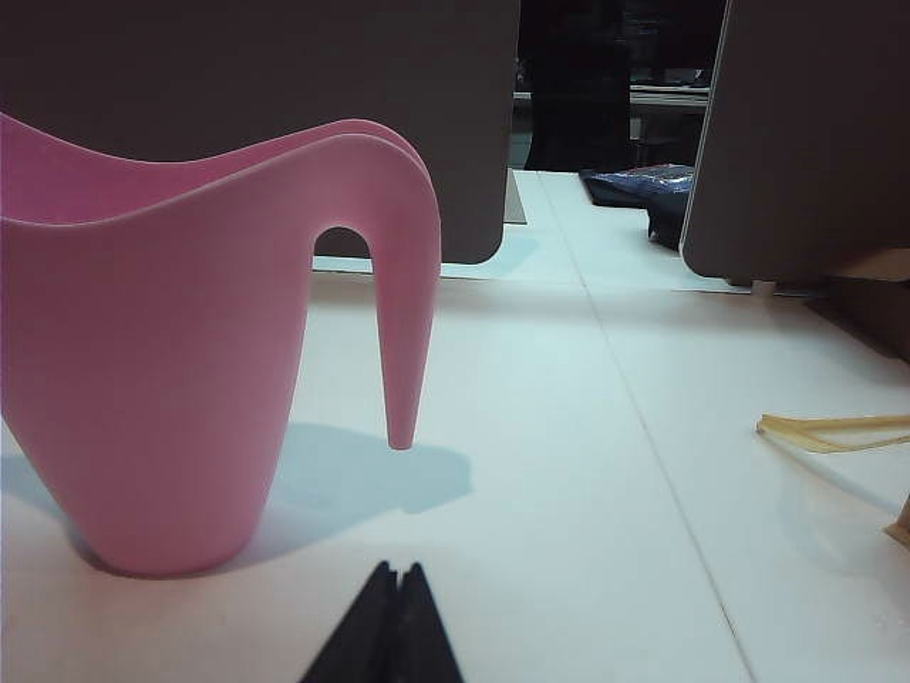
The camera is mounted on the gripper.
Query: The watering can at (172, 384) right of the gripper?
Result: No
Query: Question for the scene: gripper goes 7 centimeters ahead in its facing direction — is the watering can still beyond it?
Result: Yes
